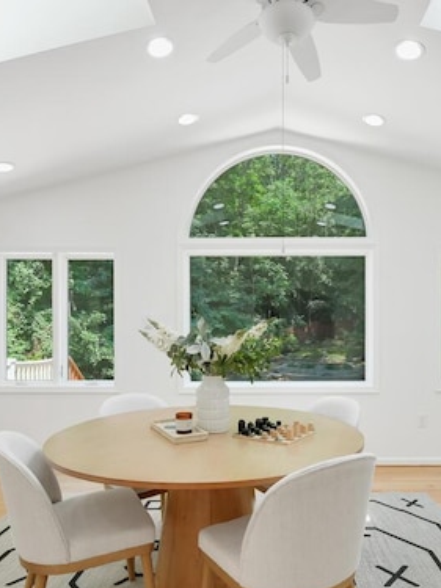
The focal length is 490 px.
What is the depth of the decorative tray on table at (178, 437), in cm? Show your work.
Opposite edges: (151, 424), (203, 440)
Physical span ≈ 24.0 cm
Span in the image = sqrt((203 - 151)^2 + (440 - 424)^2) = 54 px
Depth = focal length * physical span / span in the image = 490 * 24.0 / 54 = 217.8 cm
